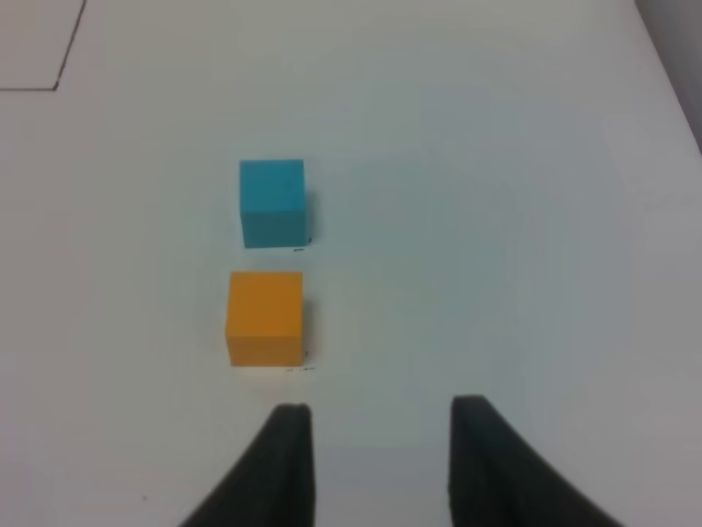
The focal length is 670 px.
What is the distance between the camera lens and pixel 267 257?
0.433 m

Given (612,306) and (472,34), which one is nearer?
(612,306)

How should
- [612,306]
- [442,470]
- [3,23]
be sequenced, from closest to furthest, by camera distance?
[442,470]
[612,306]
[3,23]

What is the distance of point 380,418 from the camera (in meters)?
0.375

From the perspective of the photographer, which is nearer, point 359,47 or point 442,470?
point 442,470

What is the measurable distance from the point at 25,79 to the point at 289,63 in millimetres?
200

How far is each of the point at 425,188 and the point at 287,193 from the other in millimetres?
112

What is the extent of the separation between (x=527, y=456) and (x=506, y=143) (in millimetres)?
439

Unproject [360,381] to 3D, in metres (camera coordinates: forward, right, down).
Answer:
(0.388, 0.004, 0.068)

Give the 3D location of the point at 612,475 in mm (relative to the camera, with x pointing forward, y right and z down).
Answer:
(365, 140, 114)

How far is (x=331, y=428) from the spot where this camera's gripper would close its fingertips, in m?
0.258

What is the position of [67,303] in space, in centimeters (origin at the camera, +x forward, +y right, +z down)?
(40.5, -17.2, 2.3)

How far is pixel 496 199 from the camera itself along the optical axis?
0.474 m

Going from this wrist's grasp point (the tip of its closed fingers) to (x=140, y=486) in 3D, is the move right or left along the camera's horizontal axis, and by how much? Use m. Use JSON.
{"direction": "left", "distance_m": 0.112}

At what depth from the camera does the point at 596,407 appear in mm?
388

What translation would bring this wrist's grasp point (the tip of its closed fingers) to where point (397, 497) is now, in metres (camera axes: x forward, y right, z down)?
(0.231, 0.021, 0.092)

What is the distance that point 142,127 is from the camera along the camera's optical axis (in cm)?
49.1

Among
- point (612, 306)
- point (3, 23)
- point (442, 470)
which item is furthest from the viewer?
point (3, 23)

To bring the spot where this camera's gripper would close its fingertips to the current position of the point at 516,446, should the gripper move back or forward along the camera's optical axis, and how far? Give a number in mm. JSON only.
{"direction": "back", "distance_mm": 23}

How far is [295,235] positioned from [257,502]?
1.142 feet

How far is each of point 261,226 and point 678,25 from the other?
435 millimetres

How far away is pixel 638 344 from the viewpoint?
41.3 cm

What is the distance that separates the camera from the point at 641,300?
432 millimetres

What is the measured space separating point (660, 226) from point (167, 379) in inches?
13.51

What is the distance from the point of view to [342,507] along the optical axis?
347 millimetres

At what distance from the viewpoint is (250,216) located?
0.407 metres
